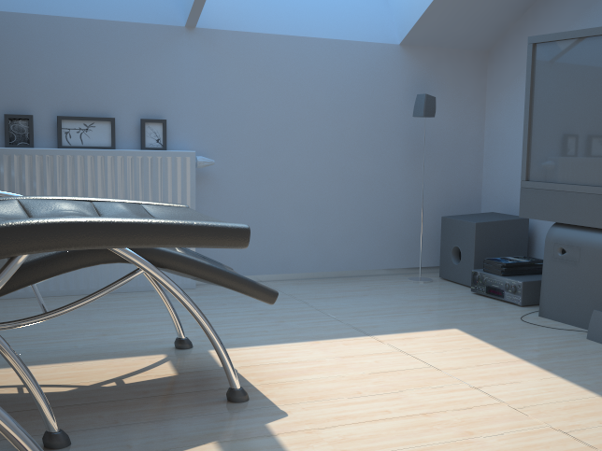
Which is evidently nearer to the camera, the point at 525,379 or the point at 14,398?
the point at 14,398

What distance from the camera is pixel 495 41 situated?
548 centimetres

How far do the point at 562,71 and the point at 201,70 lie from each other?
2049 mm

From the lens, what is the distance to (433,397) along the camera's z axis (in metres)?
2.85

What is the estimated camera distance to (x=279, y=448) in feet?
7.77

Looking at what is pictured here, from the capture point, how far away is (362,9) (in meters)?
5.36

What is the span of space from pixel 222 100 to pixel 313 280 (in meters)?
1.24

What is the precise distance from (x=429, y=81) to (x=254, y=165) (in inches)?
52.2

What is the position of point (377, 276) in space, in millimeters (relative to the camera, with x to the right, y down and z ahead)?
(499, 336, 5397)

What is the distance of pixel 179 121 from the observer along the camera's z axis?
16.0 ft

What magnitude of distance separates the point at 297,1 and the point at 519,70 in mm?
1474

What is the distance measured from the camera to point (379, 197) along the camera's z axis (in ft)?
17.7

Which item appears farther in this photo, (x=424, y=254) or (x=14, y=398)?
(x=424, y=254)

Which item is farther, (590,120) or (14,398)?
(590,120)

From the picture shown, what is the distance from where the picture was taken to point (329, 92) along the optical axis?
520cm

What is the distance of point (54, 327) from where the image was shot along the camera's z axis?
3873 millimetres

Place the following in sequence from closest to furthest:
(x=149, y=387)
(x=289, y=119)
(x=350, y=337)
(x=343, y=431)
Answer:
(x=343, y=431) < (x=149, y=387) < (x=350, y=337) < (x=289, y=119)

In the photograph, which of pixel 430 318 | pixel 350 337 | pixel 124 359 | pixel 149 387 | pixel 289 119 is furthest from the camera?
pixel 289 119

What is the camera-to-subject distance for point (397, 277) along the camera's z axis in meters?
5.37

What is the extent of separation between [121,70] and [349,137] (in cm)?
145

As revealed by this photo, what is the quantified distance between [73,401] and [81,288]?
1.93 metres

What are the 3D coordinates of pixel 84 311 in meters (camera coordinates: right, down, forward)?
(-1.08, 0.43, 4.23)

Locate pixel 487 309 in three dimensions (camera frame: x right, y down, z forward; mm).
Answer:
(999, 451, 4373)
